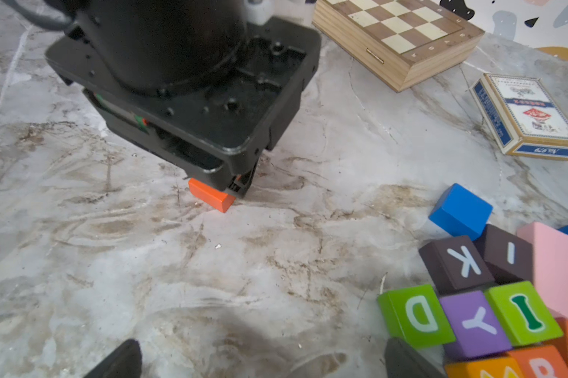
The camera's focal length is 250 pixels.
What planar move lines the claw up with the blue-edged card pack located at <530, 128>, no forward motion?
1) left 23.2 cm / up 4.9 cm
2) right 23.2 cm / down 4.9 cm
3) left 23.2 cm / down 4.9 cm
4) right 23.2 cm / up 4.9 cm
4)
Q: lateral offset of the wooden chessboard box located at <406, 38> from the end effector's fingertips.
1) left 14.5 cm
2) right 14.5 cm
2)
how far ahead of the gripper tips is the wooden chessboard box located at <406, 38> along its axis
1) 104.3 cm
2) 50.3 cm
3) 24.2 cm
4) 216.2 cm
3)
How far must the jaws travel forward to reach the level of the blue-edged card pack located at <530, 128>?
1) 16.6 cm
2) 77.9 cm
3) 46.5 cm
4) 27.7 cm
1)
